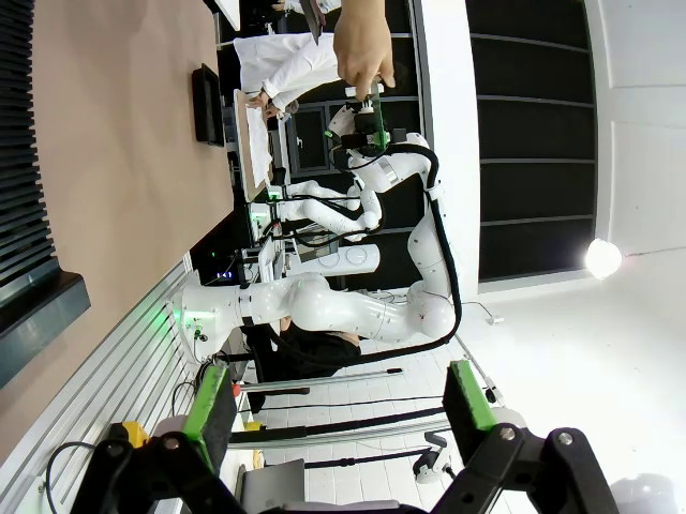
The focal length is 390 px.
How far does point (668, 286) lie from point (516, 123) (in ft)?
9.750

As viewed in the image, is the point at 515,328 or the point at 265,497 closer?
the point at 265,497

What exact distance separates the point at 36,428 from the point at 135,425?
202mm

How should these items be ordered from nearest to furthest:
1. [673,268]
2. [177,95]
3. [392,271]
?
[177,95] → [673,268] → [392,271]

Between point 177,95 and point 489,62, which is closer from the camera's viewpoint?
point 177,95

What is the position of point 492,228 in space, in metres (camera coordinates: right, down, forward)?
(2.097, -0.477, 5.139)

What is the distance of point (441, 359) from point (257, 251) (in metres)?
2.767

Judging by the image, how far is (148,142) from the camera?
0.526 meters

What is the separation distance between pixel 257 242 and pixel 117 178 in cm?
174.4

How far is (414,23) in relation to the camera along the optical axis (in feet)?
13.531

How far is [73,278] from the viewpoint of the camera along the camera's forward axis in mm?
262

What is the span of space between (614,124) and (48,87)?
6.042 meters

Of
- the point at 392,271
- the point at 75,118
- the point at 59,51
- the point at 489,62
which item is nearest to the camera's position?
the point at 59,51

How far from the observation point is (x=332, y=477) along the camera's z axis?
2.755m

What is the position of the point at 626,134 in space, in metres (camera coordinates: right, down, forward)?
(3.874, -1.751, 4.080)

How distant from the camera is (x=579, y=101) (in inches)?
180.26

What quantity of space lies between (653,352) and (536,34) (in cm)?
433.6

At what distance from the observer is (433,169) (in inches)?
35.61

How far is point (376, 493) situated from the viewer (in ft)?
8.398

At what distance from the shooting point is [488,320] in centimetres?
464.1

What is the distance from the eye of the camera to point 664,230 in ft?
11.868

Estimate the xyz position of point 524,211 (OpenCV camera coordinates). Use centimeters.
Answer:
(259.6, -73.0, 508.7)
